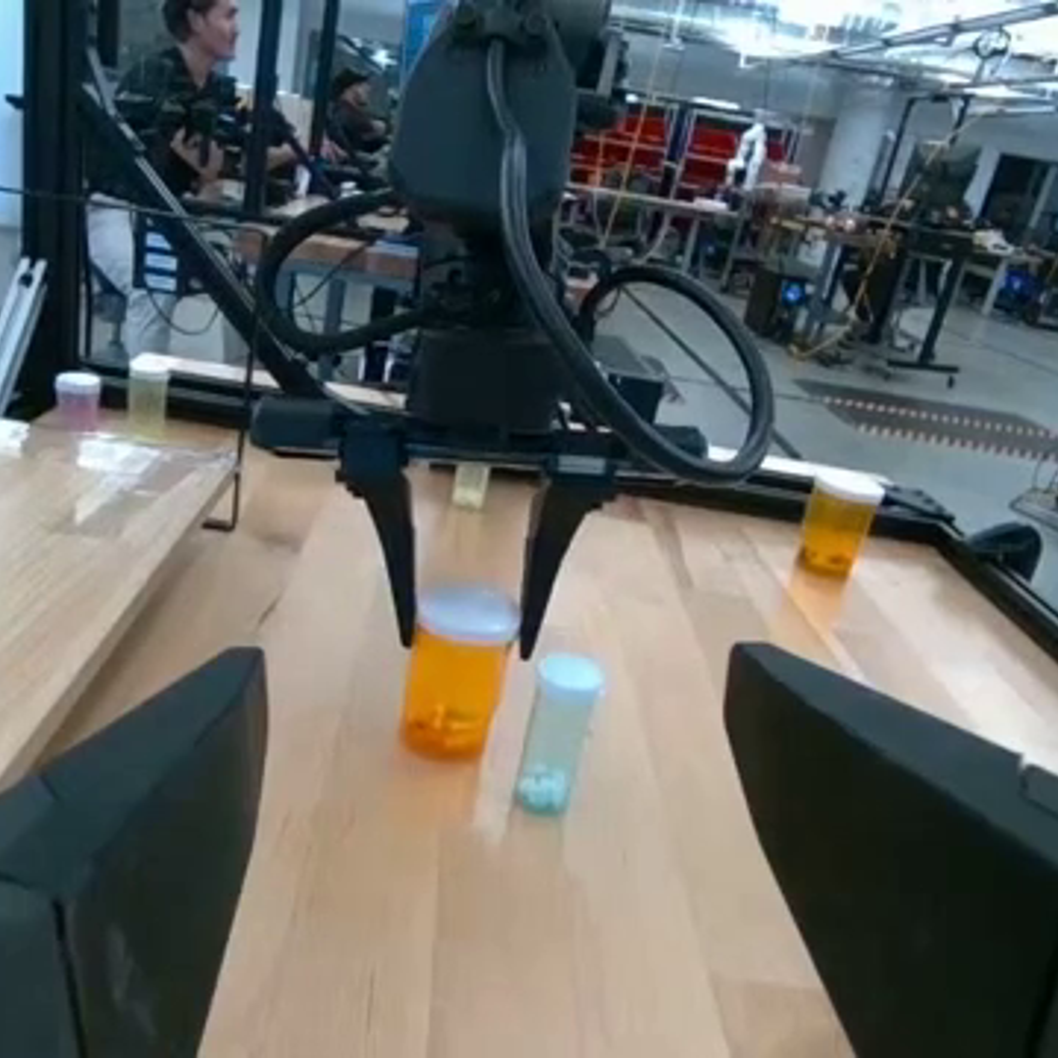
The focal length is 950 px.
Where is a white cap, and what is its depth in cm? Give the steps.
Position in the image: (471, 615)
Opposite edges: (418, 615), (518, 615)
Apparent size = 518 - 418 = 100 px
Physical size ≈ 4.2 cm
Distance = focal length · physical size / apparent size = 950 · 4.2 / 100 = 39.9 cm
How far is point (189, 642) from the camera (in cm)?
46.0
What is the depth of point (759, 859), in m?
0.376
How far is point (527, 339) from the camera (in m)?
0.361
